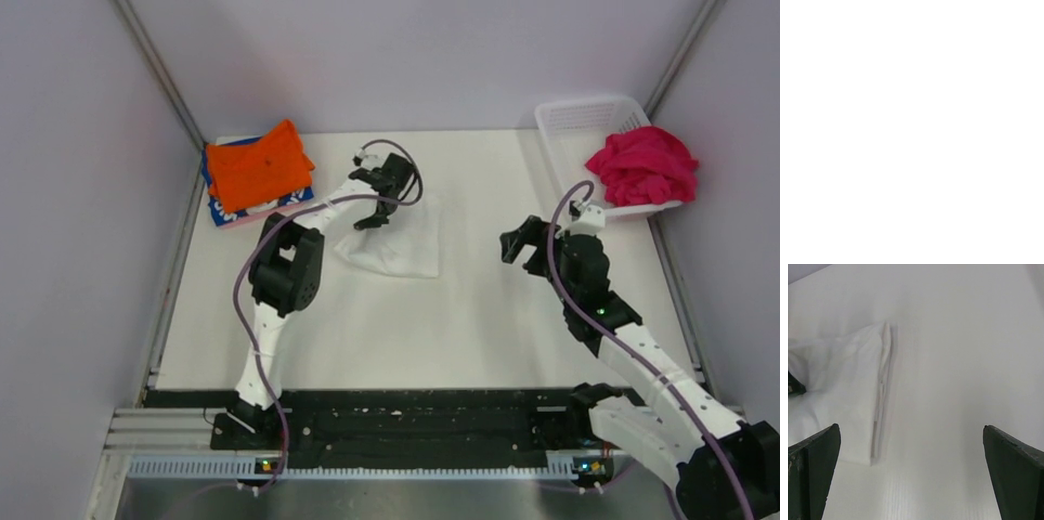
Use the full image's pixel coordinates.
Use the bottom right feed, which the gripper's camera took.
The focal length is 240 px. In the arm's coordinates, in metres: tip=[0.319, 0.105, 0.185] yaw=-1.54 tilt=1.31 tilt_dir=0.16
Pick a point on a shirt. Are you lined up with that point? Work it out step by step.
Shirt: at (849, 385)
Where the gripper would land if it went straight down: (972, 464)
Offset right in the image ≈ -0.196 m
Offset up in the image ≈ 0.141 m
Image right, in the arm's axes = (cos(yaw), sin(yaw)) = (cos(-1.54), sin(-1.54)) = (0.031, -1.000)
Image up, in the arm's axes = (-sin(yaw), cos(yaw)) = (1.000, 0.031)
Move = offset right * image right + offset up * image up = -0.196 * (0.031, -1.000) + 0.141 * (1.000, 0.031) = (0.135, 0.200) m
New position = tip + move = (0.319, 0.105) + (0.135, 0.200) = (0.454, 0.305) m
Length of the move = sqrt(0.135^2 + 0.200^2) = 0.241 m
Lined up (within 0.02 m)? 0.241 >= 0.02, so no
